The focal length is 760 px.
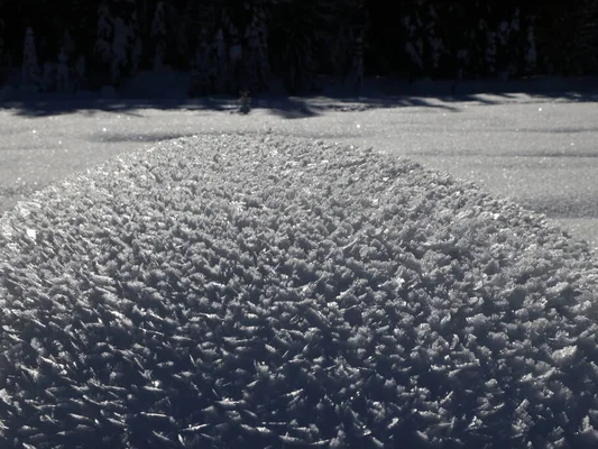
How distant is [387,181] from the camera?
1260mm

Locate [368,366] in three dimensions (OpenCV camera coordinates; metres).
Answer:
(0.08, 0.16, 0.84)

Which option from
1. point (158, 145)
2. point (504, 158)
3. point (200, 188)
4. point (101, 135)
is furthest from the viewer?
point (101, 135)

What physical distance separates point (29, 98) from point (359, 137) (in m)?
3.25

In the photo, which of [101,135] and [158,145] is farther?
[101,135]

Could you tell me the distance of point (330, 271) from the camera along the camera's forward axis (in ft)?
3.12

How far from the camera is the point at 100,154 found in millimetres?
3044

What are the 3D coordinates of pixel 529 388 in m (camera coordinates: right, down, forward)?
(0.25, 0.18, 0.84)

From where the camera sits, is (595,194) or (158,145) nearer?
(158,145)

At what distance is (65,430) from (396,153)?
2262 millimetres

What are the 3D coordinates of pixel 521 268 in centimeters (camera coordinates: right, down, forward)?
(30, 6, 103)

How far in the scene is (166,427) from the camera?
79cm

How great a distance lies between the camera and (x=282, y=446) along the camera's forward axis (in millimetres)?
769

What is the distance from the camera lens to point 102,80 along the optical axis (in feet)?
22.7

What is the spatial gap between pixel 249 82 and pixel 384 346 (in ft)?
18.0

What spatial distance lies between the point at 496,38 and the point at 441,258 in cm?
662

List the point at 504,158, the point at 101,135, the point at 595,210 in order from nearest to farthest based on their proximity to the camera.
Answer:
the point at 595,210, the point at 504,158, the point at 101,135

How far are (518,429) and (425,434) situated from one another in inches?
4.0

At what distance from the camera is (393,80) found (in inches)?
283

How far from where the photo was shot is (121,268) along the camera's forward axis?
96 cm

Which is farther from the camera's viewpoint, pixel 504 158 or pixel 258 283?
pixel 504 158

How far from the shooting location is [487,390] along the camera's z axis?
83 centimetres

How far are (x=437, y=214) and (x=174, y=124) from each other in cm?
297
